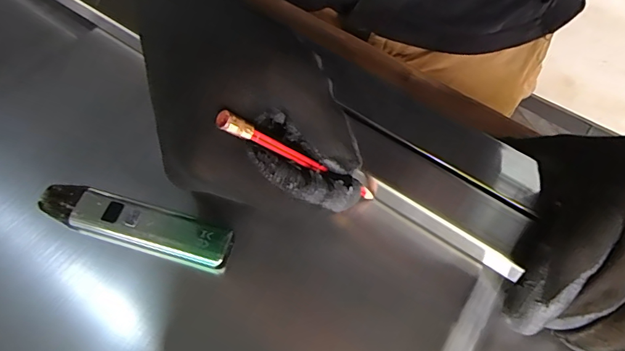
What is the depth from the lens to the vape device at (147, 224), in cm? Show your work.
Edges: (41, 196), (230, 253)
Actual span across the line of sight ≈ 11.2 cm
Span in the image = √((230 - 41)² + (253 - 196)²) = 197 px
Focal length ≈ 420 px
Distance from the camera = focal length · actual span / span in the image = 420 · 11.2 / 197 = 23.9 cm
